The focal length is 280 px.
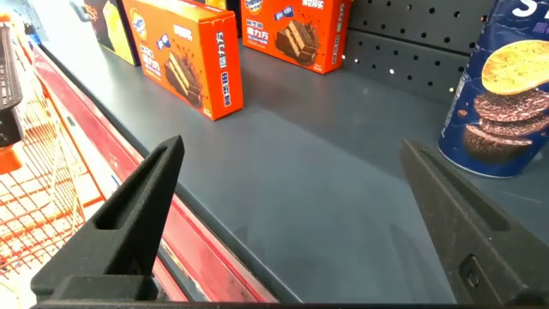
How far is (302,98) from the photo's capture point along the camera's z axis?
0.35 metres

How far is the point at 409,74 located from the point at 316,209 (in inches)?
9.95

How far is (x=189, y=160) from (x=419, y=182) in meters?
0.20

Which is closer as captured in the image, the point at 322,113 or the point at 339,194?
the point at 339,194

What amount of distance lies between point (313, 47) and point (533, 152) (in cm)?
28.0

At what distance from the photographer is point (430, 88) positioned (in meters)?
0.36

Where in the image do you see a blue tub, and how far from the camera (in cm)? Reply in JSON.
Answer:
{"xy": [503, 94], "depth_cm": 21.3}

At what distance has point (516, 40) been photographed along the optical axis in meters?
0.20

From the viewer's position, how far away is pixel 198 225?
21.6 cm

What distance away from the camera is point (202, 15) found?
263 millimetres

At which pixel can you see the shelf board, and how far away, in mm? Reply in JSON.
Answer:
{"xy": [326, 189], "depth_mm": 237}

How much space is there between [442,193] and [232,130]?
0.749 feet

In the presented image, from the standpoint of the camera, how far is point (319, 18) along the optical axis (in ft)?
1.24

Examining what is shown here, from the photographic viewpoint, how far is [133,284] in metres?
0.06

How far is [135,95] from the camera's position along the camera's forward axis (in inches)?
13.69

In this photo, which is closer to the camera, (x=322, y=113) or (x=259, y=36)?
(x=322, y=113)

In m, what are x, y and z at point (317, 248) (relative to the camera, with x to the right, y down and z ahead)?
(0.029, 0.066, 0.196)

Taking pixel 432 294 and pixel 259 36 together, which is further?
pixel 259 36

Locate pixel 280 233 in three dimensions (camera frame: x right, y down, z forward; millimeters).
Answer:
(3, 58, 205)
